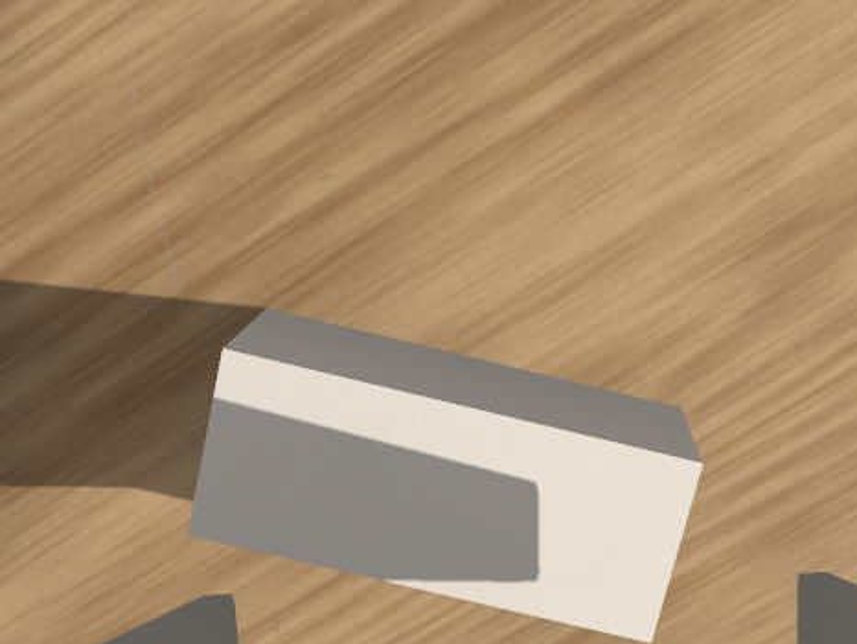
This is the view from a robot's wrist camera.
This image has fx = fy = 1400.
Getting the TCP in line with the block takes 1 centimeter left and 1 centimeter up.
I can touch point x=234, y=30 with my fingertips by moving 4 centimeters left, 6 centimeters up and 5 centimeters forward.
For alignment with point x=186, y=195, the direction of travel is left.
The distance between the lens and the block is 17 centimeters.
